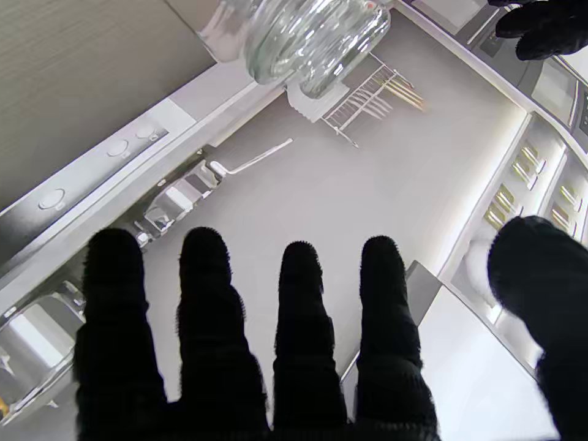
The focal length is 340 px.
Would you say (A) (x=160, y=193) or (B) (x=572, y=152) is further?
(B) (x=572, y=152)

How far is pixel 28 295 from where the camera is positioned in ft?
1.216

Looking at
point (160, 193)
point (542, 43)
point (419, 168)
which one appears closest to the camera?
point (542, 43)

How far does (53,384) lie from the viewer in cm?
35.7

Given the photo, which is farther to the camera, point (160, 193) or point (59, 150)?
point (160, 193)

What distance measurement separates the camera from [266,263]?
0.447m

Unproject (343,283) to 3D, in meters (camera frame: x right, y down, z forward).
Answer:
(0.068, 0.087, 0.465)

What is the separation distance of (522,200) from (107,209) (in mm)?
701

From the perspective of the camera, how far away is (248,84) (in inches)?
20.79

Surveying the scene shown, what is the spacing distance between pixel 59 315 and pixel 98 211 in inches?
5.09

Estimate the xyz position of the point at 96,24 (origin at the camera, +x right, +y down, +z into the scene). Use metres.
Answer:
(-0.166, -0.164, 0.271)

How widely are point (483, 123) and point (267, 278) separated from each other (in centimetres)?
53.8

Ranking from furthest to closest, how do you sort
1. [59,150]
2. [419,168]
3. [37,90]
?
[419,168]
[59,150]
[37,90]

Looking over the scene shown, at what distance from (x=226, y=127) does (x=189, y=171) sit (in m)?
0.091

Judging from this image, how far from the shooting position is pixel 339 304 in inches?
17.93

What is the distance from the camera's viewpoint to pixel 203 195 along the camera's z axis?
45.4cm

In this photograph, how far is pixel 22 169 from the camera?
35.4cm

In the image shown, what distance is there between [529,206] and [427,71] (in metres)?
0.319

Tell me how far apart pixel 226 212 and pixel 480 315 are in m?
0.408

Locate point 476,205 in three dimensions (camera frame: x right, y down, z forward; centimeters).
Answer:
(31.5, -2.6, 59.0)

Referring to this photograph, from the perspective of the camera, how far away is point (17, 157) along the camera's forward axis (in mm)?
329

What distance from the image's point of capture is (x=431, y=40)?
698 millimetres
